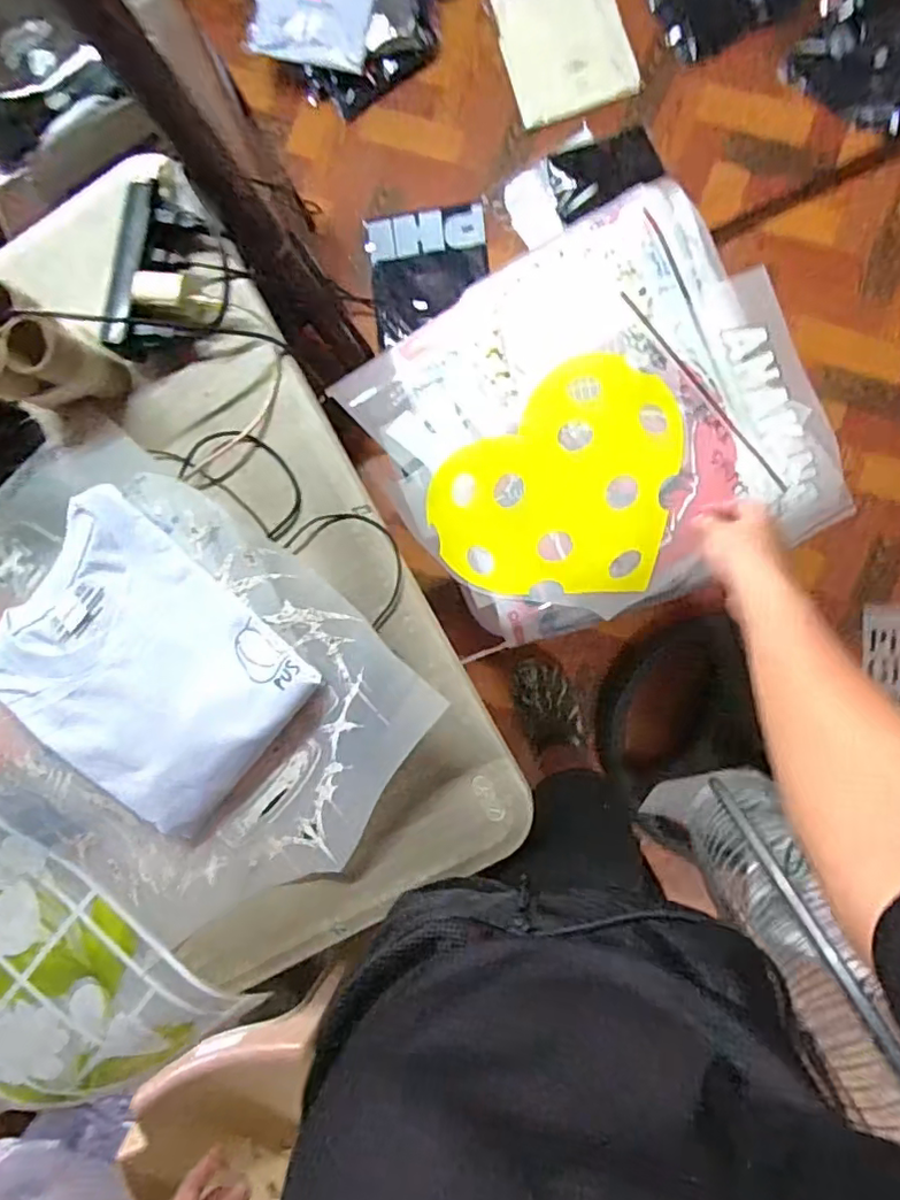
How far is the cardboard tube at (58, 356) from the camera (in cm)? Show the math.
Endpoints: (7, 324), (124, 397)
Real size ≈ 11.8 cm
Size in pixels = sqrt((124 - 7)^2 + (397 - 324)^2) = 138 px
Focal length ≈ 650 px
Distance from the camera = focal length * real size / size in pixels = 650 * 11.8 / 138 = 55.6 cm
